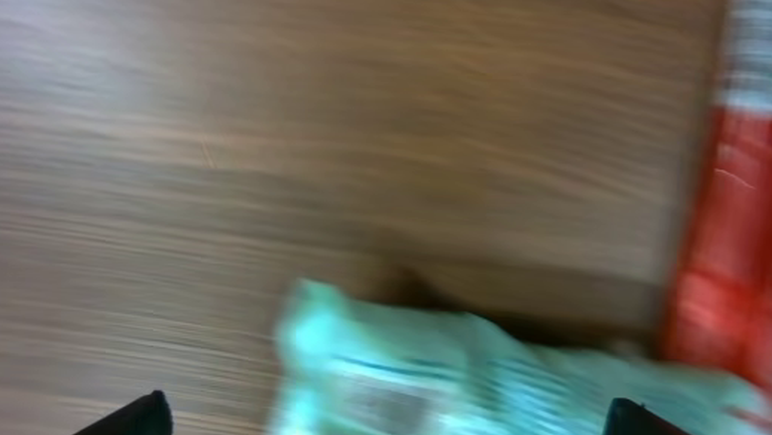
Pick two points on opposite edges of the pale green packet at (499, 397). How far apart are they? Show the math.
Physical span ≈ 15.3 cm
Endpoints: (280, 396), (762, 400)
Span in the image = √((762 - 280)² + (400 - 396)²) = 482 px
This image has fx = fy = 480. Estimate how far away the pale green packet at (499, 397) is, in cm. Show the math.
Depth = focal length × physical span / span in the image = 480 × 15.3 / 482 = 15.2 cm
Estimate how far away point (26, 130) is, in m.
0.143
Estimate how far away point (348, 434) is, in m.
0.147
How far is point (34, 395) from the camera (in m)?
0.164
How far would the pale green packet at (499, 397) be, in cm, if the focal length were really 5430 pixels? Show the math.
Depth = focal length × physical span / span in the image = 5430 × 15.3 / 482 = 172.4 cm
